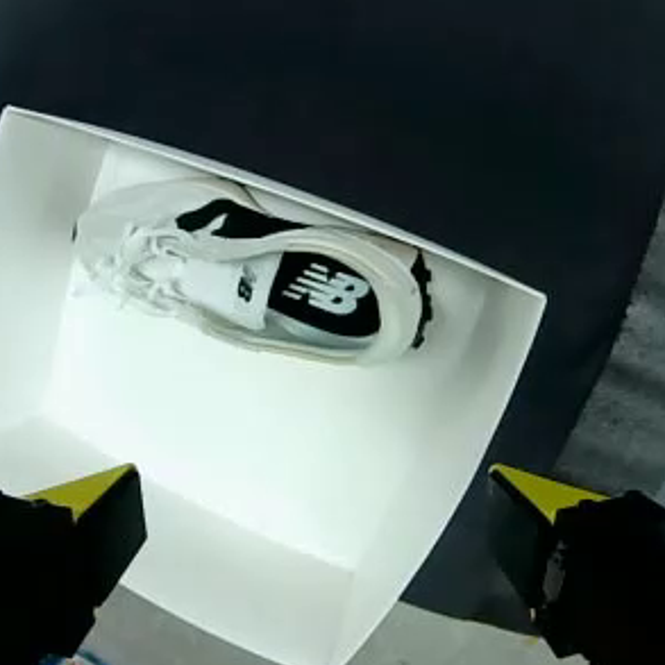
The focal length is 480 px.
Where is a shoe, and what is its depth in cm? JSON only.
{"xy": [187, 248], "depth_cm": 31.6}
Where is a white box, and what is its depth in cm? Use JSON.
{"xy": [307, 484], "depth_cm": 40.0}
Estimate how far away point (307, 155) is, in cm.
37.9
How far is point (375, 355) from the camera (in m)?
0.281
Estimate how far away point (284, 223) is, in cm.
32.4
